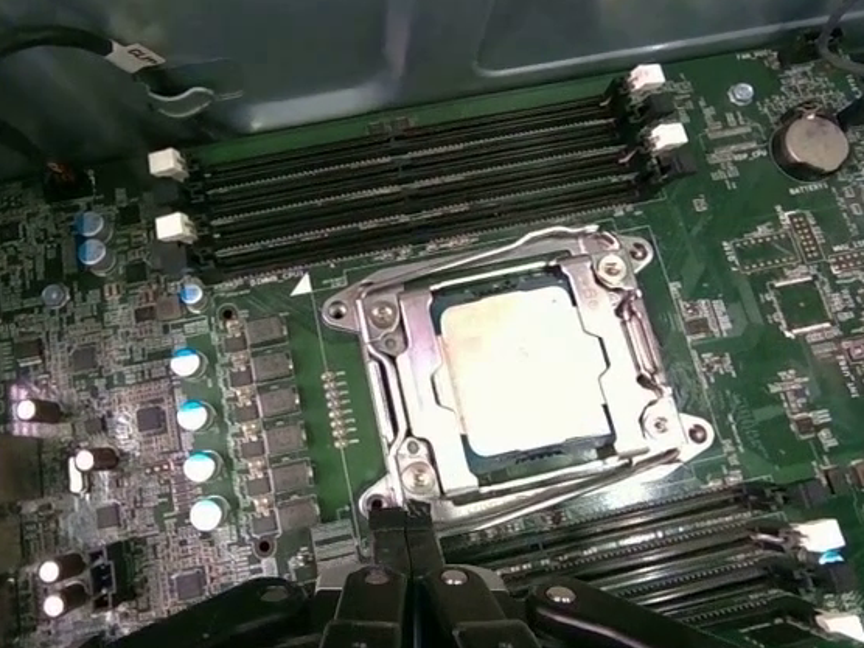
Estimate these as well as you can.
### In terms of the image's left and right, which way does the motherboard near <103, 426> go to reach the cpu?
right

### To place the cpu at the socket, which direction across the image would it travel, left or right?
left

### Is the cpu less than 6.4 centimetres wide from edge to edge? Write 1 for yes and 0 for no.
1

